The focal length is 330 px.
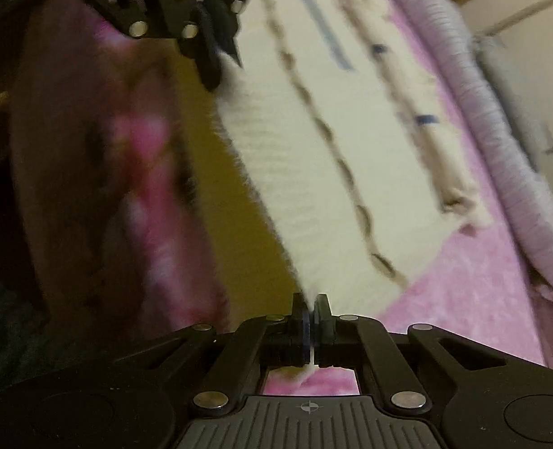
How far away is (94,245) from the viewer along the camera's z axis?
145mm

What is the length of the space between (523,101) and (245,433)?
97.5 centimetres

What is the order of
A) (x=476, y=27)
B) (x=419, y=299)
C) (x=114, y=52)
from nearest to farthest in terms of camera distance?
(x=114, y=52) → (x=419, y=299) → (x=476, y=27)

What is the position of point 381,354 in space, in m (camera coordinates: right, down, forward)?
(0.025, 0.032, 0.073)

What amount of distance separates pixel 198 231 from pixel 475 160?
0.69m

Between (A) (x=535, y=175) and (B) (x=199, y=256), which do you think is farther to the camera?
(A) (x=535, y=175)

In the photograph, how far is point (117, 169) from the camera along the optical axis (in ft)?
0.53

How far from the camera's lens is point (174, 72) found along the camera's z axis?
0.656ft

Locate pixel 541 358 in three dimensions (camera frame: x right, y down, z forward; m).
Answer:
(0.659, 0.350, 0.594)

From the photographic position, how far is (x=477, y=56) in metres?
0.67

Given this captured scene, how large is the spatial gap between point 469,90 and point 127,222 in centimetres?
78.8

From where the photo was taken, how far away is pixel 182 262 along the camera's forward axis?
6.79 inches

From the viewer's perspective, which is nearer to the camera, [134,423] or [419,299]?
[134,423]

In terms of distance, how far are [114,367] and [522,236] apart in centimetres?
80.8

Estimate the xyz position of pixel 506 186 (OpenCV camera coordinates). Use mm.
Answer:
(520, -84, 624)

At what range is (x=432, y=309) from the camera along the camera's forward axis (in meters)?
0.33

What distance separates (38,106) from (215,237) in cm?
12.9

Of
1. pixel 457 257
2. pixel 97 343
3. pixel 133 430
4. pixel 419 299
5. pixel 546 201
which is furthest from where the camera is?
pixel 546 201

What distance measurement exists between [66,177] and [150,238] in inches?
2.19

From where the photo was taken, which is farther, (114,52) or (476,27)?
(476,27)

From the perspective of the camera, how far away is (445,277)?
373 millimetres

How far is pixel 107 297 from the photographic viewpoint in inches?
5.57

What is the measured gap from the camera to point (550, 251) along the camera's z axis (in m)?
0.57
